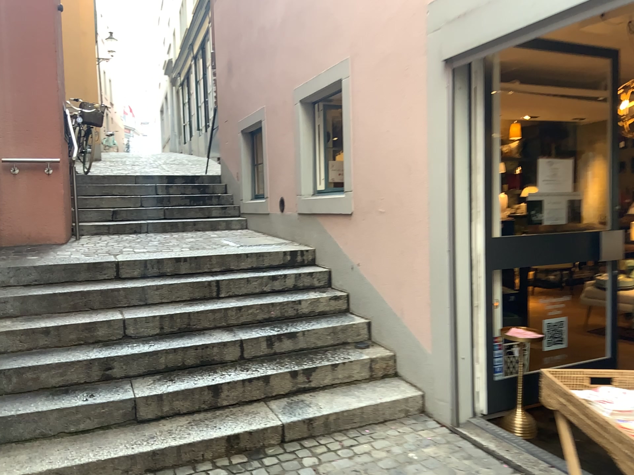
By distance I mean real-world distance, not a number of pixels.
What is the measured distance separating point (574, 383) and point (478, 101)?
1852 mm

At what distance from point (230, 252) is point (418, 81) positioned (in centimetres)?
229

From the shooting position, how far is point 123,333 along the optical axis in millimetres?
3631

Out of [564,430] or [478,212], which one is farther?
[478,212]

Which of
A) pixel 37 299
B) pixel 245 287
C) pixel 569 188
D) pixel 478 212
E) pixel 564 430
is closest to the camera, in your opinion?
pixel 564 430

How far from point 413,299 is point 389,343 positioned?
53 cm

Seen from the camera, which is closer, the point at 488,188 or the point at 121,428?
the point at 121,428

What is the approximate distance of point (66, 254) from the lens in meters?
4.28

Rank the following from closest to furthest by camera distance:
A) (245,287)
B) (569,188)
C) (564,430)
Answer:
(564,430) < (569,188) < (245,287)

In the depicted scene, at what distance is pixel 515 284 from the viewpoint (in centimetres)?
341

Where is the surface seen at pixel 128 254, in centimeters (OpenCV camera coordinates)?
(-154, 14, 443)

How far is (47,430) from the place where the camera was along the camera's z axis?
2.85 meters

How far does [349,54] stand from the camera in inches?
162

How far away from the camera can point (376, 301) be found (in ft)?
13.0

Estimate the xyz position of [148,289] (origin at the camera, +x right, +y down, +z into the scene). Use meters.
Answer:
(-1.28, 0.41, 4.12)

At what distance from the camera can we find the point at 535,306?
341 cm

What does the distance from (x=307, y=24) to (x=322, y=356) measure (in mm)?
3071

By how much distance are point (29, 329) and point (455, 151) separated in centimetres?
301

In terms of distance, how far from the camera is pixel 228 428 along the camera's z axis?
3.00 m

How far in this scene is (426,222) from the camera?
3.29 meters

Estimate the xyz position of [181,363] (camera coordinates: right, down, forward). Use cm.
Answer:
(-85, 82, 343)

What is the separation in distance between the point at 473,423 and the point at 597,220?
163 cm

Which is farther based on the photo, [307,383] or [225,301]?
[225,301]
